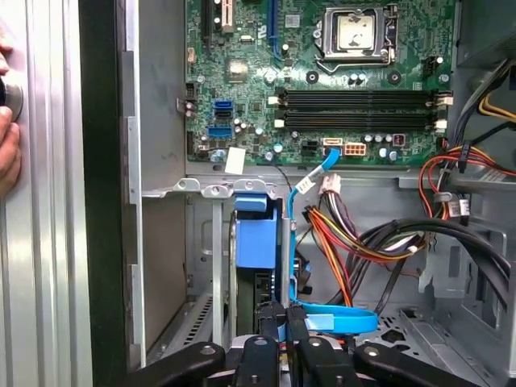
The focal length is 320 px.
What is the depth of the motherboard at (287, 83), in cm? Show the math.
Real size ≈ 25.0 cm
Edge pixels: (187, 83), (450, 83)
Size in pixels = 450 − 187 = 263 px
Distance from the camera = focal length × real size ÷ size in pixels = 320 × 25.0 ÷ 263 = 30.4 cm
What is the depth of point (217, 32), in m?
0.310
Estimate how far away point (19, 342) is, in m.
0.373
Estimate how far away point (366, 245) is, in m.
0.276
